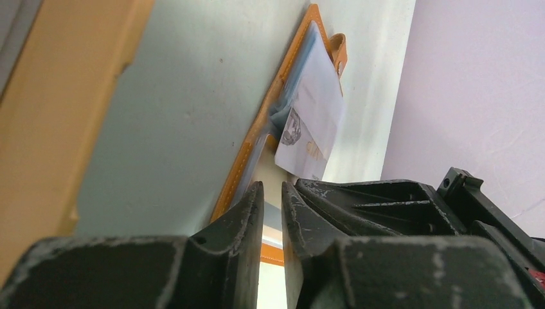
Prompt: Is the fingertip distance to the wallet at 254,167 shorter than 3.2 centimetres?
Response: yes

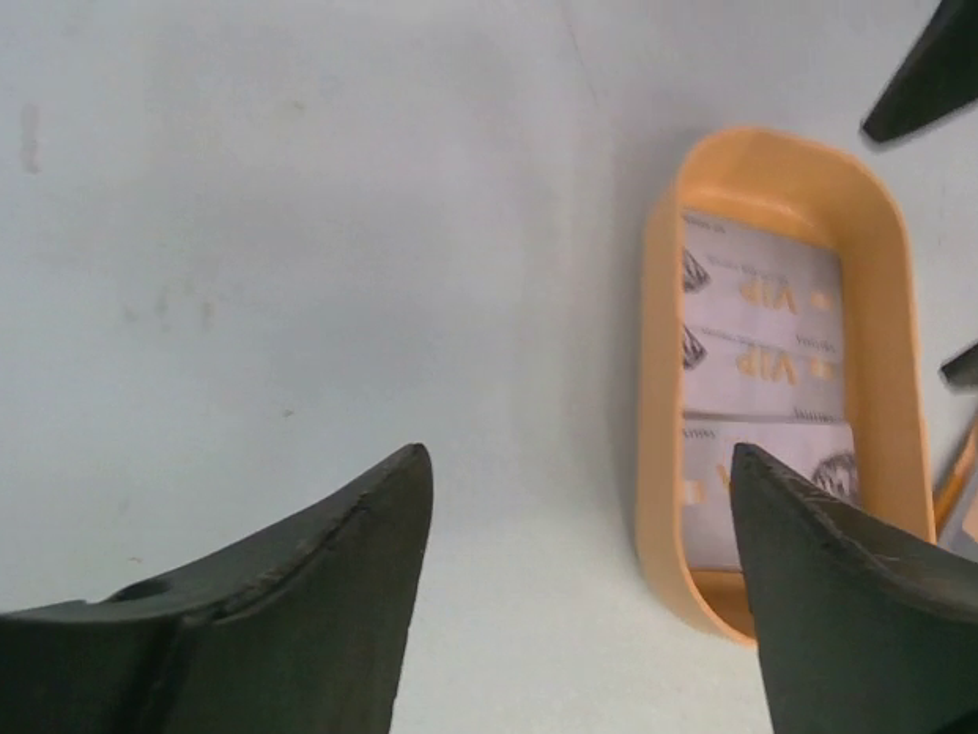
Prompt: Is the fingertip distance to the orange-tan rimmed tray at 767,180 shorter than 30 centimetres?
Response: yes

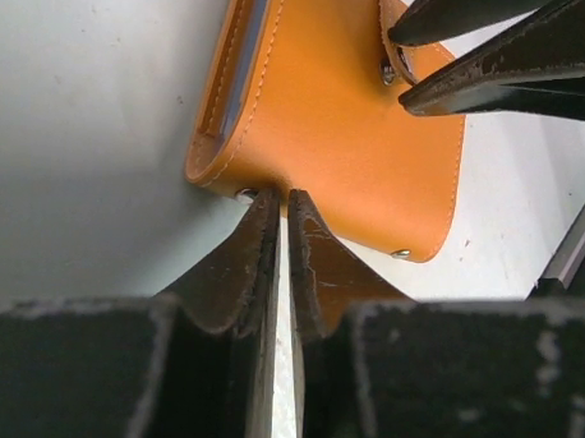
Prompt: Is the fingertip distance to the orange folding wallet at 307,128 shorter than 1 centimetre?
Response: no

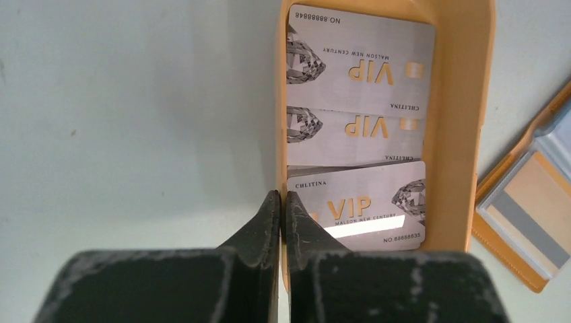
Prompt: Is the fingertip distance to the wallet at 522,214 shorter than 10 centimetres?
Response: no

